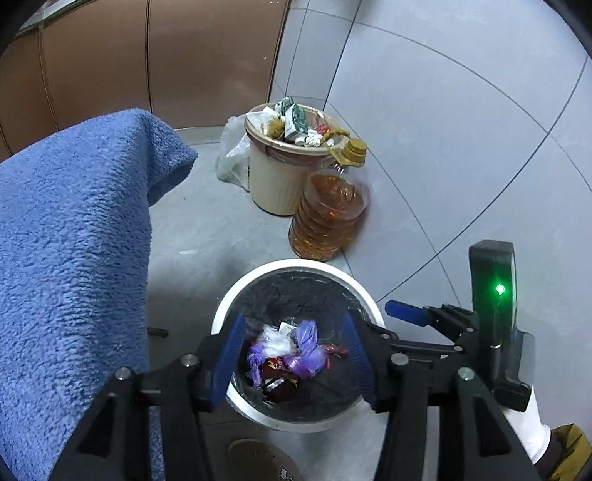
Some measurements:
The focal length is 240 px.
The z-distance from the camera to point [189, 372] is 66 mm.
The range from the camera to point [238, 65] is 640 mm.
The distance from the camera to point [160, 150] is 221 mm.
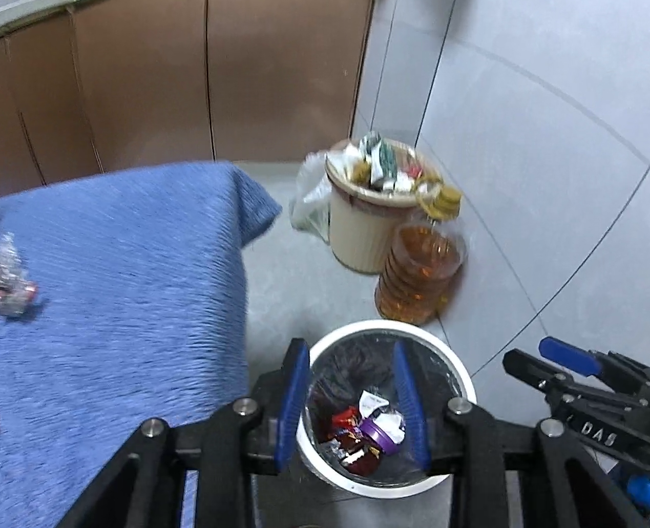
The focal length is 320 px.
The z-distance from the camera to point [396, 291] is 673 mm.
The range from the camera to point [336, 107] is 894 mm.
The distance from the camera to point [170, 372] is 169 mm.
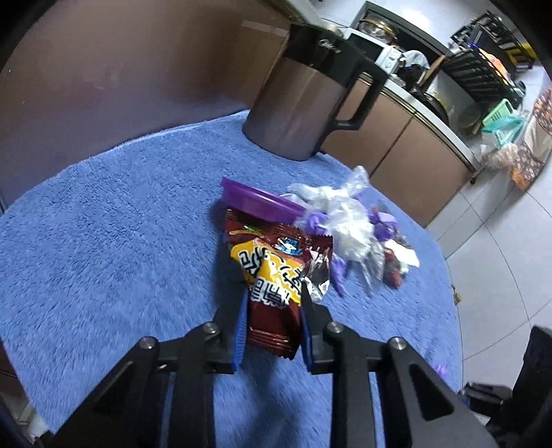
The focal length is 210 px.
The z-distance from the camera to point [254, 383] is 115 mm.
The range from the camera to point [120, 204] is 161 mm.
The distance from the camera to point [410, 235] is 377 mm.
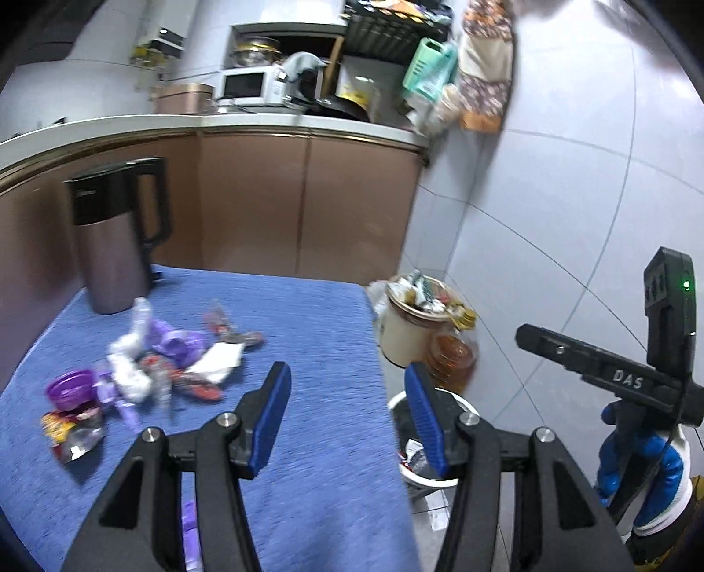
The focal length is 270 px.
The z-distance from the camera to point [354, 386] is 317 mm.
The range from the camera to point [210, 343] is 336 mm.
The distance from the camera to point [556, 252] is 490 mm.
